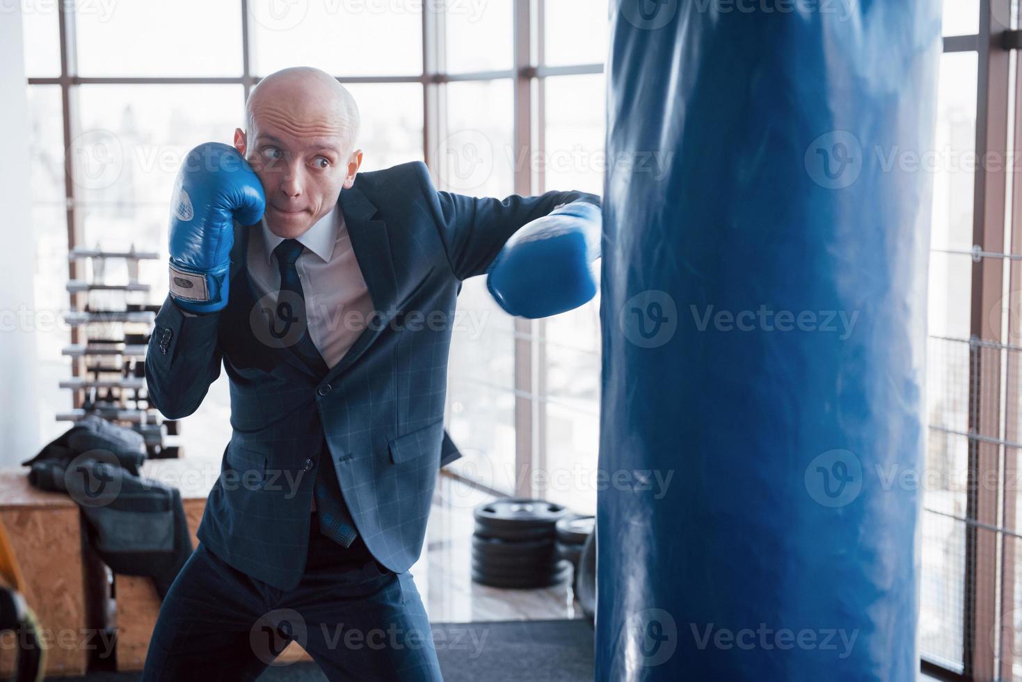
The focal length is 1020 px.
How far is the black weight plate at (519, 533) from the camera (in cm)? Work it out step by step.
Endpoints: (473, 535), (555, 533)
Actual span: about 40.8 cm
Span in pixels = sqrt((555 - 473)^2 + (535 - 533)^2) = 82 px
Distance = focal length * actual span / span in pixels = 1020 * 40.8 / 82 = 507.5 cm
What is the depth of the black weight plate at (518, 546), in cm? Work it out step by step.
Endpoints: (472, 543), (555, 548)
Actual span: about 41.0 cm
Span in pixels = sqrt((555 - 472)^2 + (548 - 543)^2) = 83 px
Distance = focal length * actual span / span in pixels = 1020 * 41.0 / 83 = 503.9 cm
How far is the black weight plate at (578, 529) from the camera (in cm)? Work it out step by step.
Endpoints: (556, 526), (594, 526)
Actual span: about 18.4 cm
Span in pixels = 594 - 556 = 38 px
Distance = focal length * actual span / span in pixels = 1020 * 18.4 / 38 = 493.9 cm
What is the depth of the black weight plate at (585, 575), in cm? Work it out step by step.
Endpoints: (592, 528), (592, 622)
Actual span: about 40.0 cm
Span in pixels = 622 - 528 = 94 px
Distance = focal length * actual span / span in pixels = 1020 * 40.0 / 94 = 434.0 cm
